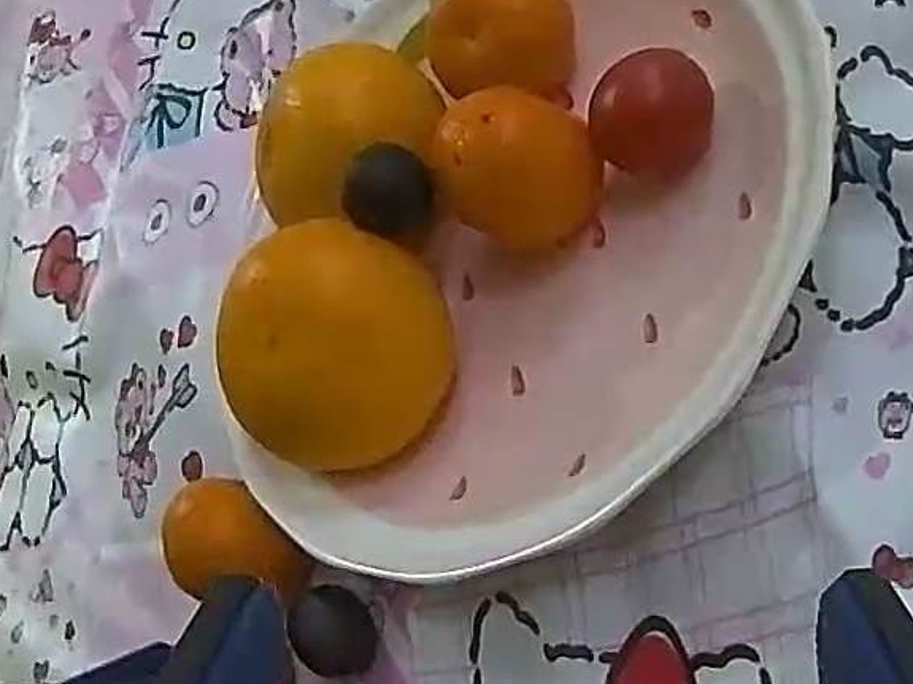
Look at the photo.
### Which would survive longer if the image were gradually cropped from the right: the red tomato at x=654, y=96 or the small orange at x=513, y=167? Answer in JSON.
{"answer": "the small orange"}

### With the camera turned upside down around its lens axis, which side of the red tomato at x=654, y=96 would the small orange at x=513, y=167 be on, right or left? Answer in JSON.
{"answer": "right"}

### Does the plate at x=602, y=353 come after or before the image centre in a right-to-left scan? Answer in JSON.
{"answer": "before"}

